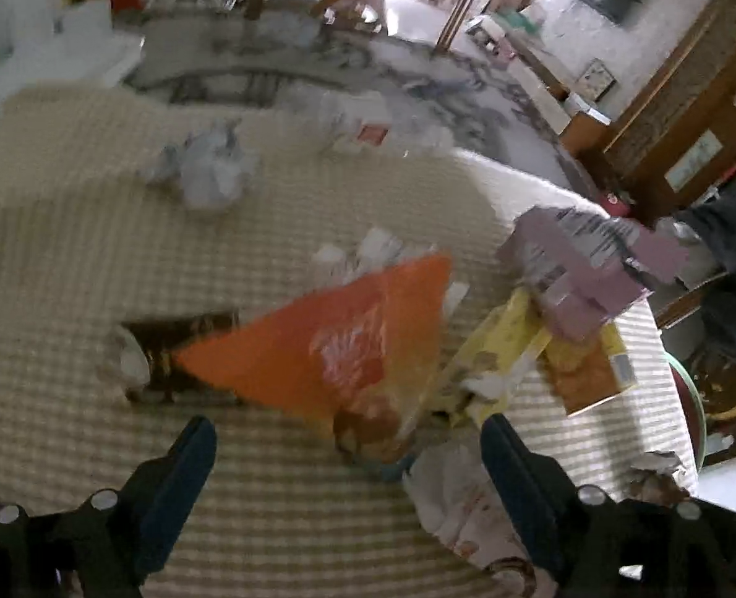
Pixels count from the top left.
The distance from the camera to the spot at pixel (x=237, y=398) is 7.8 inches.
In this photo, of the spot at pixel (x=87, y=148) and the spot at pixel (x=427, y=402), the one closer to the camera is the spot at pixel (x=427, y=402).
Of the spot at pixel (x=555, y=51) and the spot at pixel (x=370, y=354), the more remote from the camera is the spot at pixel (x=555, y=51).
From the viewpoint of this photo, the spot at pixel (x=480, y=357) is 8.0 inches away.
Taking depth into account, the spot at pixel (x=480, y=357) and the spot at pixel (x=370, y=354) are 3.4 inches apart.
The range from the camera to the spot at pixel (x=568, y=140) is 88.6 inches.
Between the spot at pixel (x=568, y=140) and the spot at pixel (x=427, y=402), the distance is 109.0 inches.
